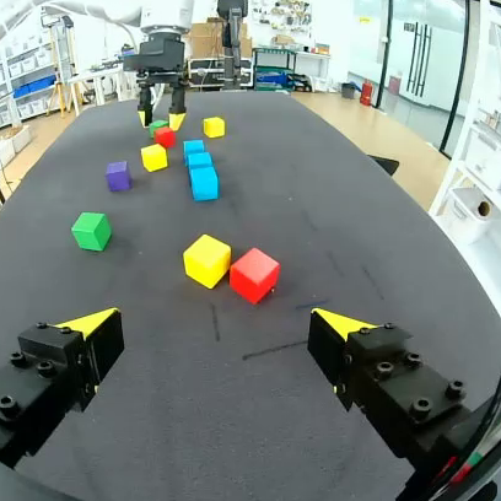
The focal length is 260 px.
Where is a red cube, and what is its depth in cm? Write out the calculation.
Location: (254, 273)
Edges: (236, 292), (270, 258)
Apparent size = sqrt((270 - 236)^2 + (292 - 258)^2) = 48 px
Actual size: about 4.1 cm
Distance from the camera = focal length * actual size / apparent size = 260 * 4.1 / 48 = 22.2 cm
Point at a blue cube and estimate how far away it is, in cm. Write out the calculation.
Location: (201, 176)
Edges: (202, 167), (207, 199)
Apparent size = sqrt((207 - 202)^2 + (199 - 167)^2) = 32 px
Actual size: about 4.2 cm
Distance from the camera = focal length * actual size / apparent size = 260 * 4.2 / 32 = 34.1 cm
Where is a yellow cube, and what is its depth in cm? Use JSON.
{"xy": [208, 258], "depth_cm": 21.6}
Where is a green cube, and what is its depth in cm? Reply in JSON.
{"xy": [92, 227], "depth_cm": 24.3}
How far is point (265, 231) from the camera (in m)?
0.286
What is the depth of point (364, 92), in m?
3.889
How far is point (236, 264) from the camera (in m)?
0.211
